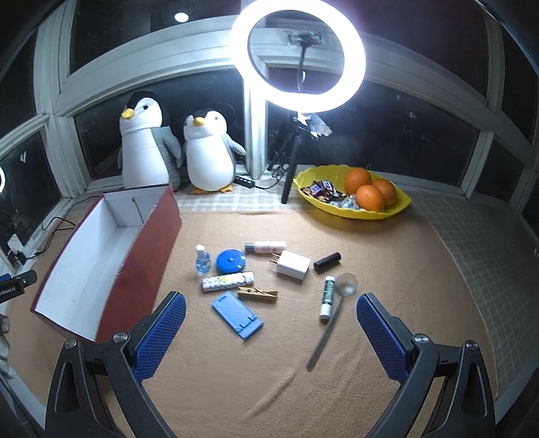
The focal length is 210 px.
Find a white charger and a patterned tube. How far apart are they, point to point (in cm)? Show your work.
White charger: at (293, 264), depth ≈ 32.3 cm
Patterned tube: at (227, 280), depth ≈ 31.4 cm
Offset across the image ≈ 10.5 cm
Depth offset = 32.3 - 31.4 = 0.9 cm
Total distance = √(offset across the image² + depth offset²) = √(10.5² + 0.9²) = 10.5 cm
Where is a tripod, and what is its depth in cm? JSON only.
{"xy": [291, 163], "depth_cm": 45.3}
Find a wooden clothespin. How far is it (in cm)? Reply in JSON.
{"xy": [258, 294], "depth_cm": 29.7}
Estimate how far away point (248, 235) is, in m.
0.404
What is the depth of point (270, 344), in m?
0.251
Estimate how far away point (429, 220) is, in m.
0.456
